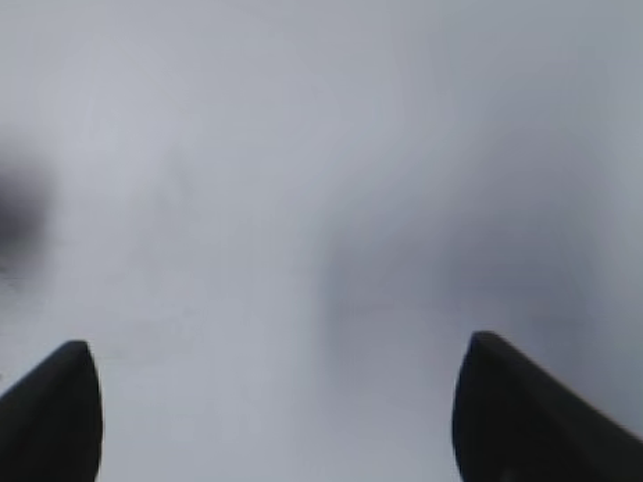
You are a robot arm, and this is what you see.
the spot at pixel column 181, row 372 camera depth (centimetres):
31.7
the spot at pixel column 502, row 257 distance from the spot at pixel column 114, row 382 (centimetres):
18.9
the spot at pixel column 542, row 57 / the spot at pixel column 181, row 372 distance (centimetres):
21.4
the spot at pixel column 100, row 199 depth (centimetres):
30.2
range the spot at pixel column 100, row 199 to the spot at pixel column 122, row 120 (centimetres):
3.7
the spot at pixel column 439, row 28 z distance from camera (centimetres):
29.8
